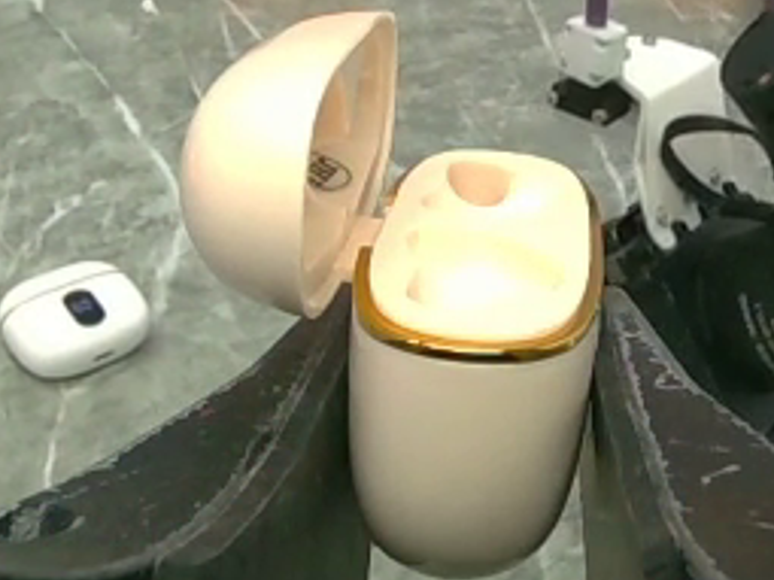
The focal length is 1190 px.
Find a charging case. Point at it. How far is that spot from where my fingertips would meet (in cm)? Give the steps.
Where the fingertips would meet: at (489, 307), depth ≈ 14.9 cm
Charging case: at (468, 271), depth ≈ 11.6 cm
Forward = object depth − fingertip depth = 11.6 − 14.9 = -3.3 cm
Right of the fingertips ≈ -0.1 cm
Down from the fingertips ≈ -0.7 cm
Straight-line distance = √(forward² + right² + down²) = √((-3.3)² + (-0.1)² + (-0.7)²) = 3.4 cm
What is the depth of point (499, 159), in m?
0.140
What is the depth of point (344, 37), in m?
0.121
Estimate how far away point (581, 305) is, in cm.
11.3
